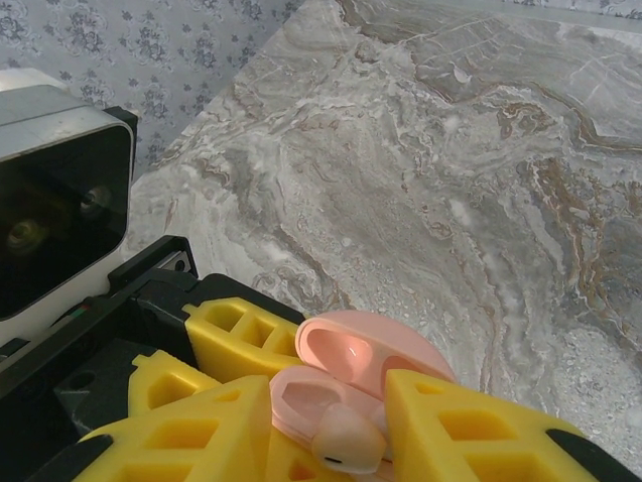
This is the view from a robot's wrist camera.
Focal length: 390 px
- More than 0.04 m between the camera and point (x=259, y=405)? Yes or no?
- yes
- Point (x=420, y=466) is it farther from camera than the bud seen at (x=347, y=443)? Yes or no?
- no
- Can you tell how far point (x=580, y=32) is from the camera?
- approx. 0.413 m
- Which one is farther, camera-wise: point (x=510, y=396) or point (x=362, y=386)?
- point (x=510, y=396)
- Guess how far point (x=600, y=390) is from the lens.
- approx. 0.271 m
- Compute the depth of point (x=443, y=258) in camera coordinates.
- approx. 0.358 m
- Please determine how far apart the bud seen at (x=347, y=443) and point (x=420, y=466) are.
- approx. 0.033 m
